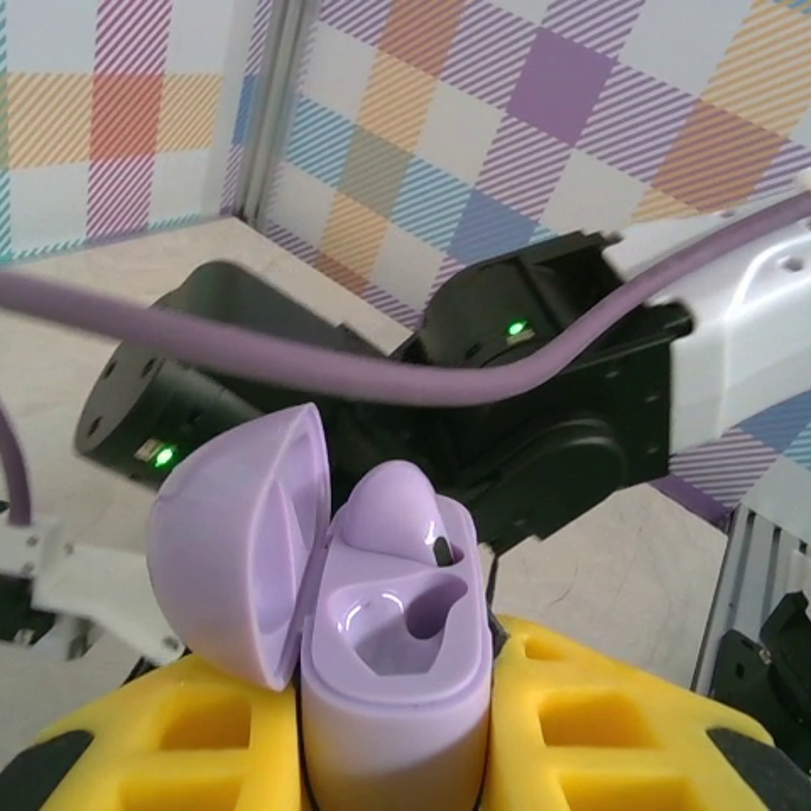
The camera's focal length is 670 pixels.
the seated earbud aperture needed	1.2 centimeters
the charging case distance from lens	6.6 centimeters
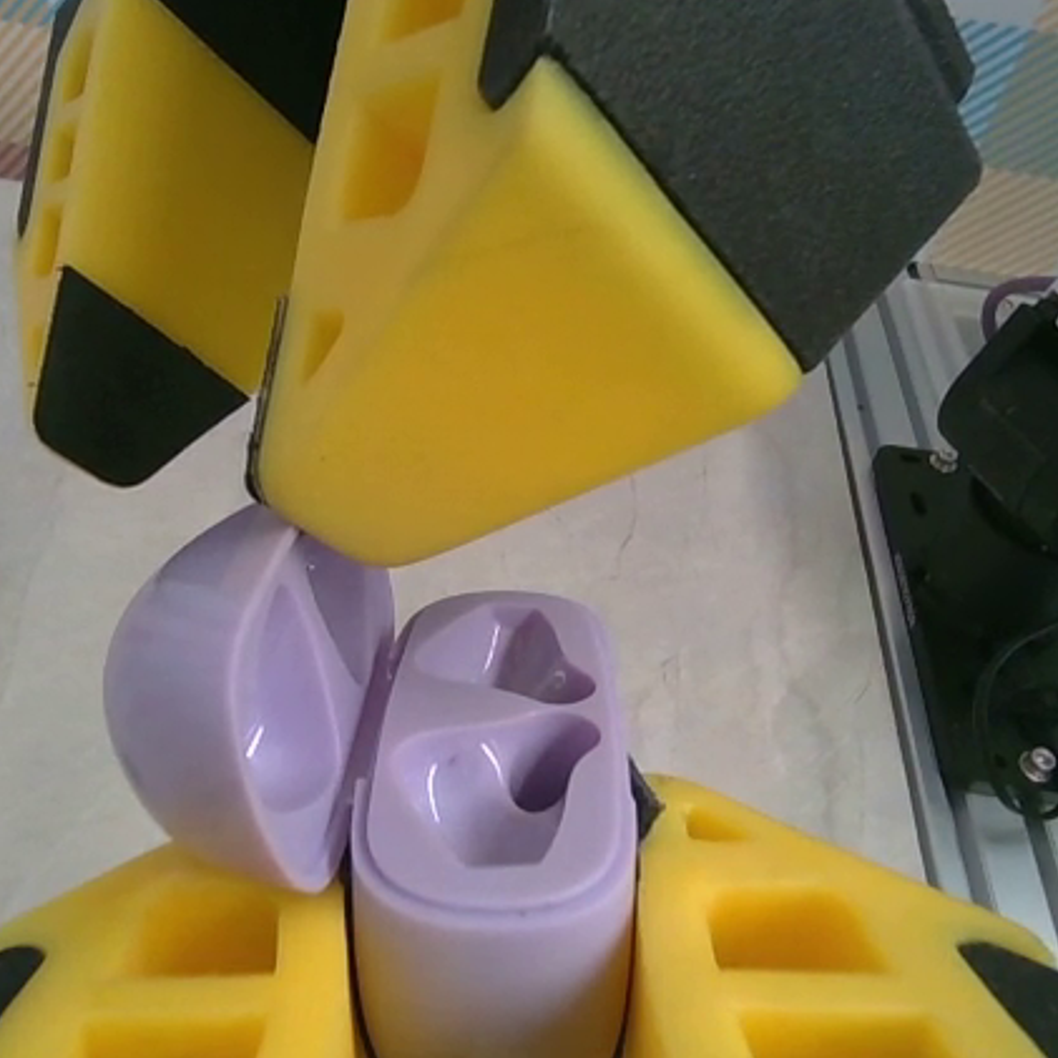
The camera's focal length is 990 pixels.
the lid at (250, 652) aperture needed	2.0 centimeters
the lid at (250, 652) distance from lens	6.5 centimeters
